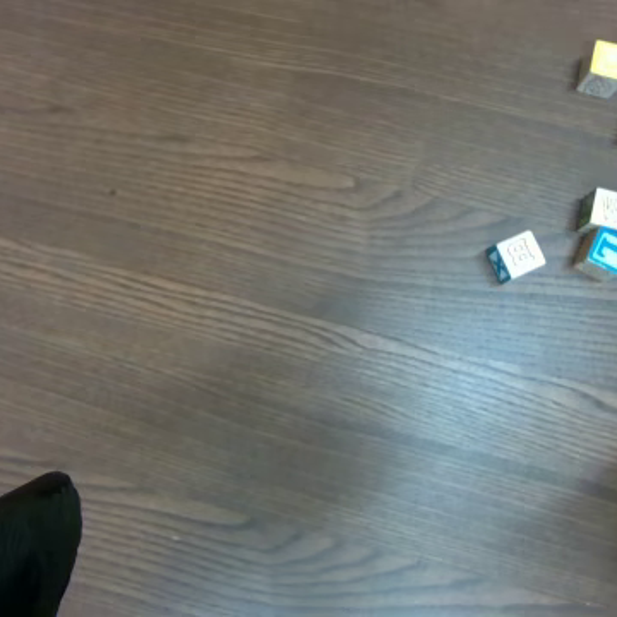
Distance from the jaw tips to the small pale block at (515, 256) along the approach axis in cm?

~33.2 cm

Check whether the whitish block at (609, 204) sits less than 20 cm away from the jaw tips. Yes or no?

no

How much left-right adjustment before the fingers are lined up with the small pale block at (515, 256) in cm?

11.7 cm to the right

